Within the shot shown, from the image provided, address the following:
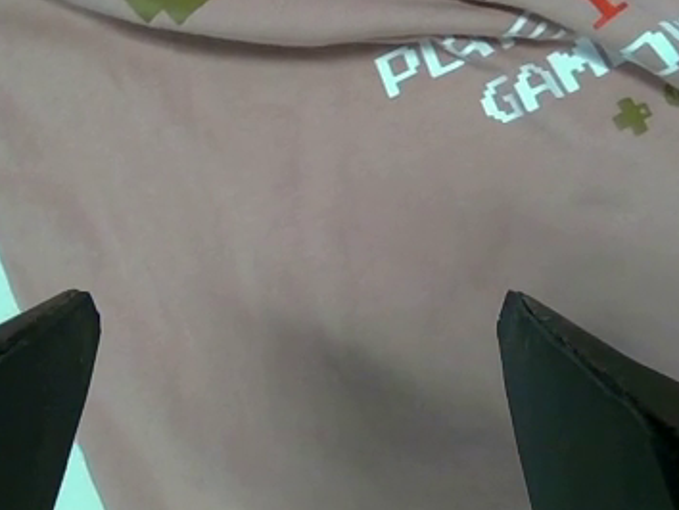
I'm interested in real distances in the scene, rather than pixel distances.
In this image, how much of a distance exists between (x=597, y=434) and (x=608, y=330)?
0.420 feet

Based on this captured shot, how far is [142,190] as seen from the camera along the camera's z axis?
25.6cm

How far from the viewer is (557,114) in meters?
0.212

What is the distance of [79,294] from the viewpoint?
14.1 centimetres

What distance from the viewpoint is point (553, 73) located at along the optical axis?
0.212 m

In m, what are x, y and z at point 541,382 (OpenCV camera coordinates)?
(0.033, 0.020, 0.122)

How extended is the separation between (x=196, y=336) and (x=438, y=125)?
109mm

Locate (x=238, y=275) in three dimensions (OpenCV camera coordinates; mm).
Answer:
(-33, 7, 250)

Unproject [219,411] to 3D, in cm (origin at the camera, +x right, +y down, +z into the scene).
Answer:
(-4.1, 5.4, 26.1)

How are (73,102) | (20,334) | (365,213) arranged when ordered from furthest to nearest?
1. (73,102)
2. (365,213)
3. (20,334)

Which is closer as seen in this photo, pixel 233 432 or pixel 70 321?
pixel 70 321

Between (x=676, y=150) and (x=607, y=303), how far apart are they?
1.85 inches

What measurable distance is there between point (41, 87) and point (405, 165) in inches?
5.21

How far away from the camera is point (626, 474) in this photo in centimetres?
8.8

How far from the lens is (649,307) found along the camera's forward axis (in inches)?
8.41

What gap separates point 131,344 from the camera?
0.267 m

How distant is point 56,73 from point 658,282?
206mm

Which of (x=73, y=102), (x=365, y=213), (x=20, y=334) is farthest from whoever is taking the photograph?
(x=73, y=102)

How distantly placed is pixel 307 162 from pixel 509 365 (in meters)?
0.113

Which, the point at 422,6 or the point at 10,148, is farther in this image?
the point at 10,148

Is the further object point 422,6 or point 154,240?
point 154,240

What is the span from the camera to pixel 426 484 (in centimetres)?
24.2

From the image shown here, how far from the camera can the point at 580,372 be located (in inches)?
4.10
